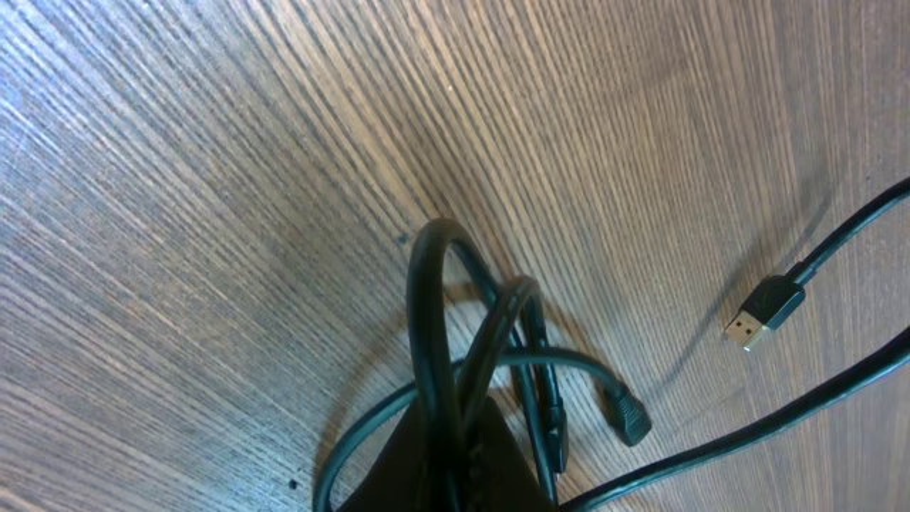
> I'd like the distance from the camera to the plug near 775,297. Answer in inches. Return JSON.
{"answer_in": 7.5}
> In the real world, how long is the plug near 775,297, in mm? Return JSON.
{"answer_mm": 34}
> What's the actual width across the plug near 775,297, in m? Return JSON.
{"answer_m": 0.017}
